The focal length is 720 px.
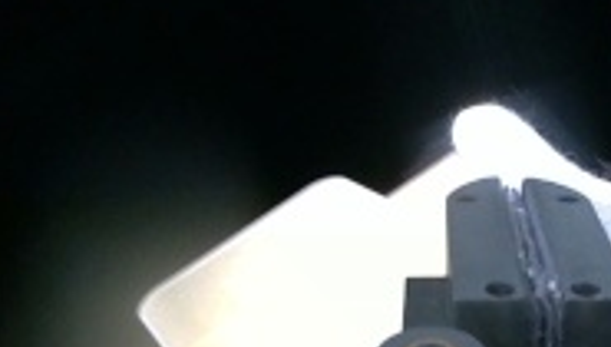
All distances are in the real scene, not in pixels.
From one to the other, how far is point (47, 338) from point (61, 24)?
0.57m

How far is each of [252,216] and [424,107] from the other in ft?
1.62

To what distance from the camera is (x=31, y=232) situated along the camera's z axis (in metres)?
1.38

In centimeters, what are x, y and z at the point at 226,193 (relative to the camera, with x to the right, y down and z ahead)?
(-15.4, 4.2, 154.2)

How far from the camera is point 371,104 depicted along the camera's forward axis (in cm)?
165.8

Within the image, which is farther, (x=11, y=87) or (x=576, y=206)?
(x=11, y=87)

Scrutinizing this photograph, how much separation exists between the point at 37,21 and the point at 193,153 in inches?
14.07

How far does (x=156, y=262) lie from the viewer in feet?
4.93

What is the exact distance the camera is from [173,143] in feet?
4.80

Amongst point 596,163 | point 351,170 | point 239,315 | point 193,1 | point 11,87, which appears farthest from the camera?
point 351,170

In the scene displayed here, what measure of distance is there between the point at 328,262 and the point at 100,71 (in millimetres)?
897

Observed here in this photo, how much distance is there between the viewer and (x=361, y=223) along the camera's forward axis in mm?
615

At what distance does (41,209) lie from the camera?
1.38m

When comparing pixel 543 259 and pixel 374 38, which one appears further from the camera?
pixel 374 38

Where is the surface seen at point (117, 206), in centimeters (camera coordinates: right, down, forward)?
(-34.1, 6.3, 143.8)

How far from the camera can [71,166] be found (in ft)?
4.54

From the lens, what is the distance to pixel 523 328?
0.08 metres
